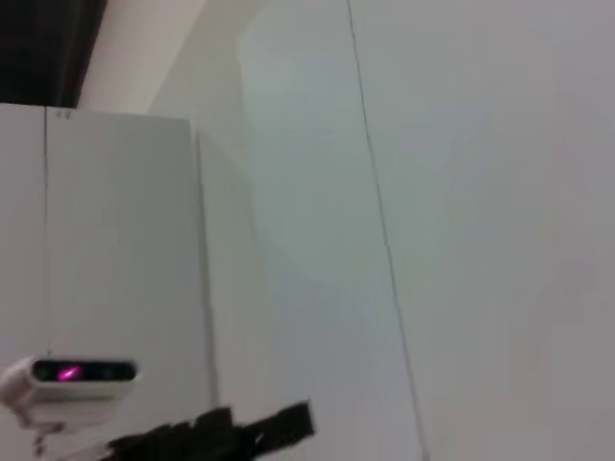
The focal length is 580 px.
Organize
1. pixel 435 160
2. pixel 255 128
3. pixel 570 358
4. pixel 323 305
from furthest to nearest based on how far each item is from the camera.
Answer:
1. pixel 255 128
2. pixel 323 305
3. pixel 435 160
4. pixel 570 358

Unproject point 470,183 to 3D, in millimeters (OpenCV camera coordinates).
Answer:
(158, -50, 590)

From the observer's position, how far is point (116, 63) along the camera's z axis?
2.089m

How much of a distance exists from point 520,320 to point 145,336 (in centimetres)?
93.4

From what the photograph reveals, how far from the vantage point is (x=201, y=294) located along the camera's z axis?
1.345 m

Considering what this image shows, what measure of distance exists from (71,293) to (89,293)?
3.6 centimetres

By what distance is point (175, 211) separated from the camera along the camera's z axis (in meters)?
1.375

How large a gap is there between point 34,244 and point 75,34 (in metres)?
1.469

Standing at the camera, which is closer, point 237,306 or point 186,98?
point 237,306

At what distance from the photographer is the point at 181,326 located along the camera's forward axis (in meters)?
1.309

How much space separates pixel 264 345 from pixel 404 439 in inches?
15.66

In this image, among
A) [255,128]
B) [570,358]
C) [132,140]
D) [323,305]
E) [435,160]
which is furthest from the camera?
[132,140]

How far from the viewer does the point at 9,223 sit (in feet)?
4.028

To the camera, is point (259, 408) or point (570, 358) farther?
point (259, 408)

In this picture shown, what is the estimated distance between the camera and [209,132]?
128.3 centimetres

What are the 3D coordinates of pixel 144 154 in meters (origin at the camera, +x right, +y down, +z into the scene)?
(-0.403, -0.188, 1.388)

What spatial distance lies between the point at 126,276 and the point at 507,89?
982 mm

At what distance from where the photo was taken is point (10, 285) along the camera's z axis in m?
1.195

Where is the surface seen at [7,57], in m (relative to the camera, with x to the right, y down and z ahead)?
(-1.629, -0.935, 3.113)

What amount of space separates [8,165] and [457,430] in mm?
1093

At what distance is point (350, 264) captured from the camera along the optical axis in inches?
31.09

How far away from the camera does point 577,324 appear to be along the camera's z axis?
486 mm

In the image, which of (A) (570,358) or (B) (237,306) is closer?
(A) (570,358)
